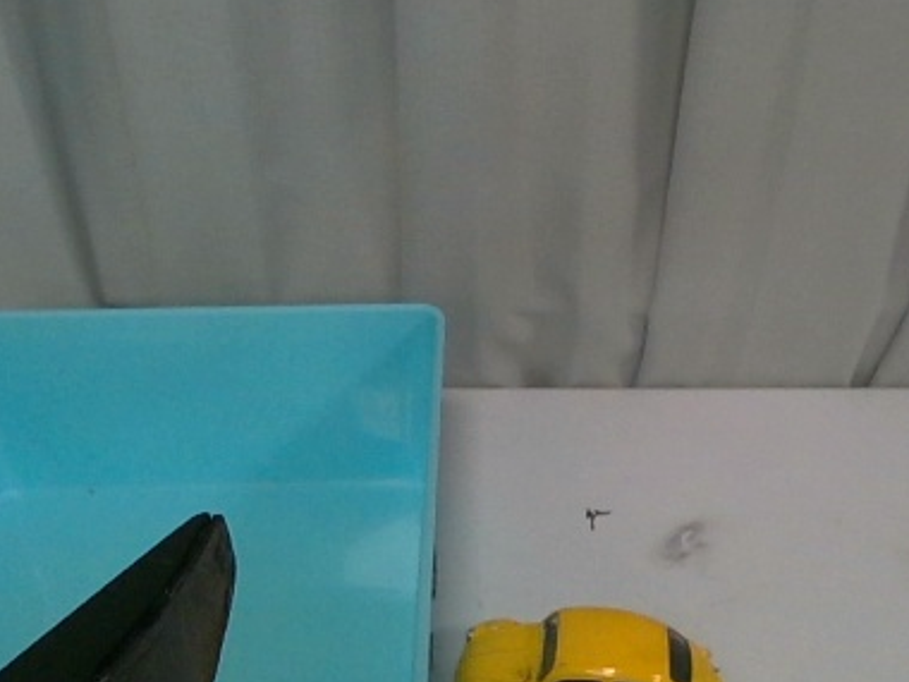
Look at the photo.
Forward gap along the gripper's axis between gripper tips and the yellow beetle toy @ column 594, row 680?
16.0 centimeters

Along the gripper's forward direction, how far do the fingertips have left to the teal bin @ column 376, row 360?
30.9 centimeters

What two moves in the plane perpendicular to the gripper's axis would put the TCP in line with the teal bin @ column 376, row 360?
7.5 centimeters to the left, 17.5 centimeters down

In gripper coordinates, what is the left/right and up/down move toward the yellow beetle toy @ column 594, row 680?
2.0 centimeters to the right, 22.1 centimeters down

